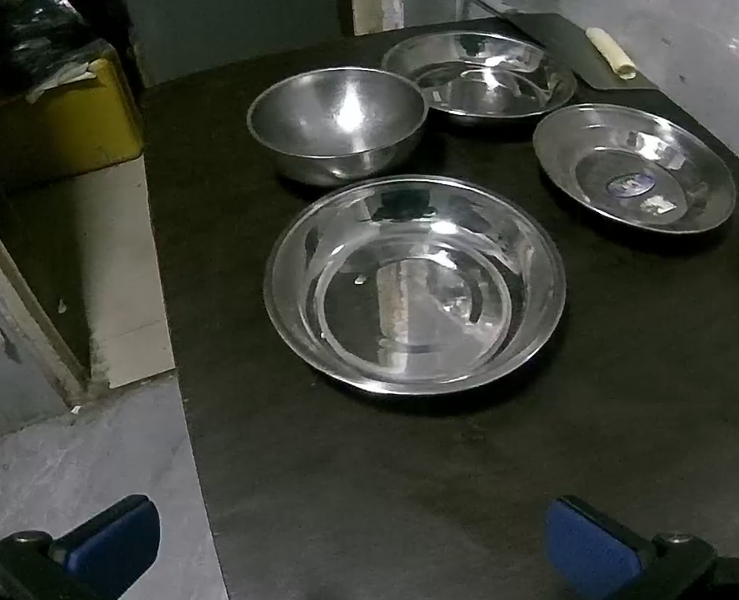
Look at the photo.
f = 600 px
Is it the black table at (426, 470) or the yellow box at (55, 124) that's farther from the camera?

The yellow box.

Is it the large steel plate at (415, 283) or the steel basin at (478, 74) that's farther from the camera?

The steel basin.

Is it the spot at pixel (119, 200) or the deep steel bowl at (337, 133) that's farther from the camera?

The spot at pixel (119, 200).

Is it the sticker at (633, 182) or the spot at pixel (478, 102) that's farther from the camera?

The spot at pixel (478, 102).

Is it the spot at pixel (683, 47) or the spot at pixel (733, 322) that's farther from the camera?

The spot at pixel (683, 47).

